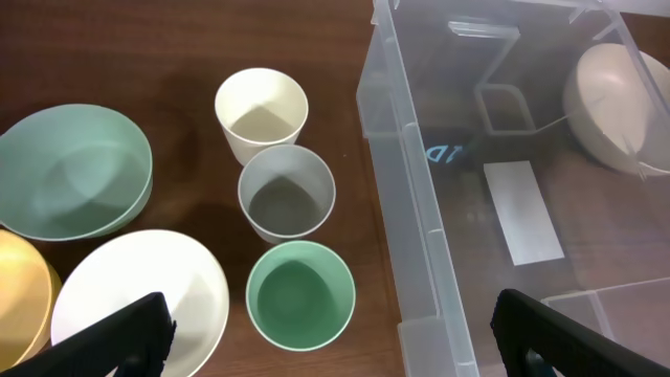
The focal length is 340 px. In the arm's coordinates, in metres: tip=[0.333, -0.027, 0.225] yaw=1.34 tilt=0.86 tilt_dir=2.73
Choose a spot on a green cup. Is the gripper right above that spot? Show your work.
Green cup: at (300, 289)
Spot straight below the gripper: (284, 322)
Error right in the image ≈ 0.014 m
Error up in the image ≈ 0.030 m
Image right, in the arm's axes = (cos(yaw), sin(yaw)) = (cos(1.34), sin(1.34)) = (0.229, 0.973)
Image up, in the arm's axes = (-sin(yaw), cos(yaw)) = (-0.973, 0.229)
Move = error right × image right + error up × image up = 0.014 × (0.229, 0.973) + 0.030 × (-0.973, 0.229) = (-0.026, 0.020) m
Target = tip + move = (0.333, -0.027) + (-0.026, 0.020) = (0.307, -0.007) m
Distance to move = √((-0.026)² + 0.020²) = 0.033 m
Lined up (within 0.02 m)? 0.033 ≥ 0.02, so no
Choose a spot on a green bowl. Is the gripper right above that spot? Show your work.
Green bowl: at (75, 151)
Spot straight below the gripper: (284, 322)
Error right in the image ≈ -0.206 m
Error up in the image ≈ 0.149 m
Image right, in the arm's axes = (cos(yaw), sin(yaw)) = (cos(1.34), sin(1.34)) = (0.229, 0.973)
Image up, in the arm's axes = (-sin(yaw), cos(yaw)) = (-0.973, 0.229)
Move = error right × image right + error up × image up = -0.206 × (0.229, 0.973) + 0.149 × (-0.973, 0.229) = (-0.192, -0.166) m
Target = tip + move = (0.333, -0.027) + (-0.192, -0.166) = (0.141, -0.193) m
Distance to move = √((-0.192)² + (-0.166)²) = 0.254 m
Lined up (within 0.02 m)? 0.254 ≥ 0.02, so no
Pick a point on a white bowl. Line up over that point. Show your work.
White bowl: at (620, 126)
Spot straight below the gripper: (284, 322)
Error right in the image ≈ 0.337 m
Error up in the image ≈ 0.194 m
Image right, in the arm's axes = (cos(yaw), sin(yaw)) = (cos(1.34), sin(1.34)) = (0.229, 0.973)
Image up, in the arm's axes = (-sin(yaw), cos(yaw)) = (-0.973, 0.229)
Move = error right × image right + error up × image up = 0.337 × (0.229, 0.973) + 0.194 × (-0.973, 0.229) = (-0.112, 0.372) m
Target = tip + move = (0.333, -0.027) + (-0.112, 0.372) = (0.221, 0.345) m
Distance to move = √((-0.112)² + 0.372²) = 0.388 m
Lined up already (within 0.02 m)? 0.388 ≥ 0.02, so no
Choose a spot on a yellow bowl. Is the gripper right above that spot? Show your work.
Yellow bowl: at (28, 278)
Spot straight below the gripper: (284, 322)
Error right in the image ≈ -0.210 m
Error up in the image ≈ 0.032 m
Image right, in the arm's axes = (cos(yaw), sin(yaw)) = (cos(1.34), sin(1.34)) = (0.229, 0.973)
Image up, in the arm's axes = (-sin(yaw), cos(yaw)) = (-0.973, 0.229)
Move = error right × image right + error up × image up = -0.210 × (0.229, 0.973) + 0.032 × (-0.973, 0.229) = (-0.079, -0.197) m
Target = tip + move = (0.333, -0.027) + (-0.079, -0.197) = (0.254, -0.224) m
Distance to move = √((-0.079)² + (-0.197)²) = 0.212 m
Lined up (within 0.02 m)? 0.212 ≥ 0.02, so no
